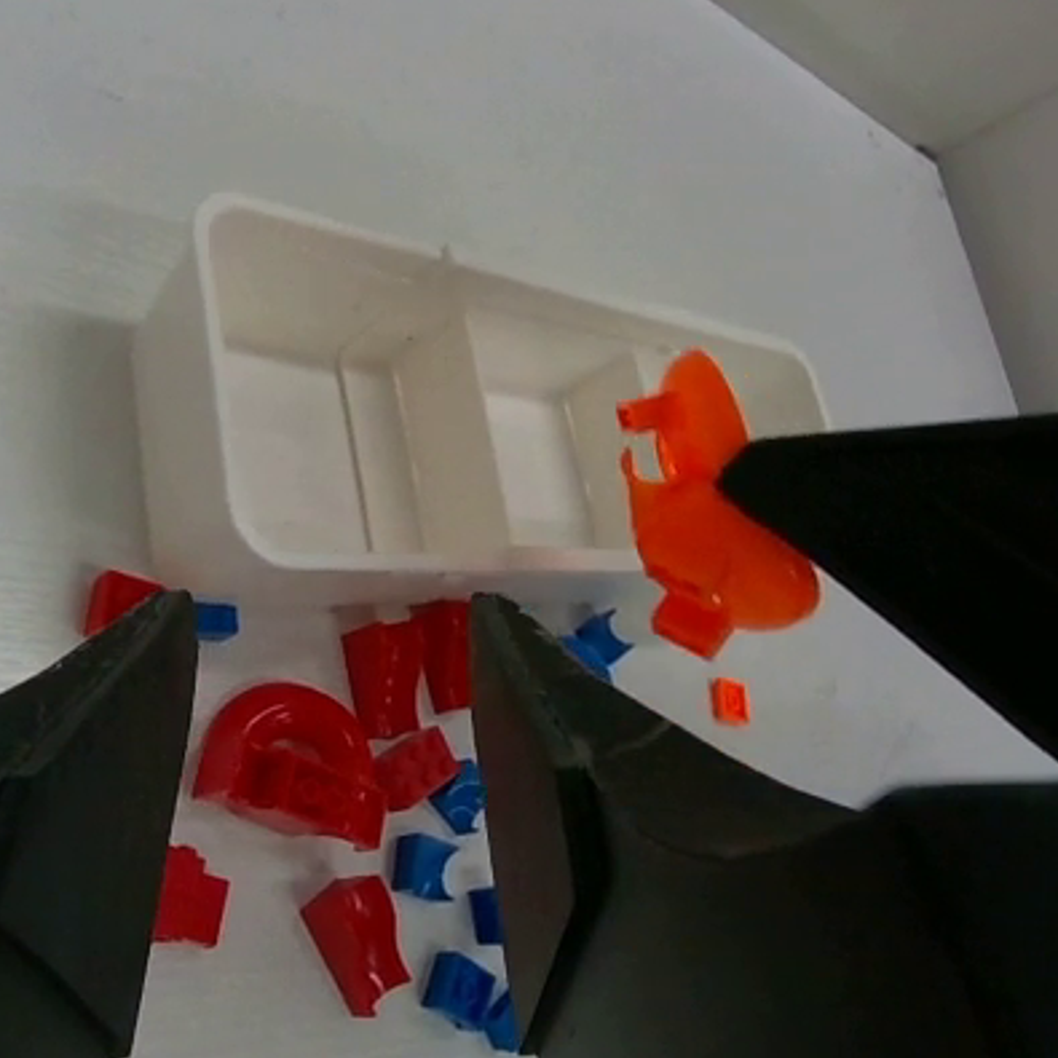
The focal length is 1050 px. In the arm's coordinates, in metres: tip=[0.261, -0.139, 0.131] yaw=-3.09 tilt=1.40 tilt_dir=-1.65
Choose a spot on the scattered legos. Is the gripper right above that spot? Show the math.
Scattered legos: at (328, 780)
Where the gripper would land: (29, 778)
Gap right in the picture ~ 0.073 m
Gap up in the picture ~ 0.006 m
Picture right, in the arm's axes = (cos(yaw), sin(yaw)) = (cos(-3.09), sin(-3.09)) = (-0.999, -0.052)
Picture up, in the arm's axes = (-sin(yaw), cos(yaw)) = (0.052, -0.999)
Move = gap right * picture right + gap up * picture up = 0.073 * (-0.999, -0.052) + 0.006 * (0.052, -0.999) = (-0.073, -0.010) m
Goal = tip + move = (0.261, -0.139) + (-0.073, -0.010) = (0.188, -0.149) m
Length of the move = sqrt((-0.073)**2 + (-0.010)**2) = 0.074 m
Lined up (within 0.02 m)? 0.074 >= 0.02, so no
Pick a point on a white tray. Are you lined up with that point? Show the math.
White tray: at (167, 419)
Where the gripper would land: (29, 778)
Gap right in the picture ~ 0.014 m
Gap up in the picture ~ 0.089 m
Picture right, in the arm's axes = (cos(yaw), sin(yaw)) = (cos(-3.09), sin(-3.09)) = (-0.999, -0.052)
Picture up, in the arm's axes = (-sin(yaw), cos(yaw)) = (0.052, -0.999)
Move = gap right * picture right + gap up * picture up = 0.014 * (-0.999, -0.052) + 0.089 * (0.052, -0.999) = (-0.009, -0.090) m
Goal = tip + move = (0.261, -0.139) + (-0.009, -0.090) = (0.252, -0.229) m
Length of the move = sqrt((-0.009)**2 + (-0.090)**2) = 0.090 m
Lined up (within 0.02 m)? 0.090 >= 0.02, so no
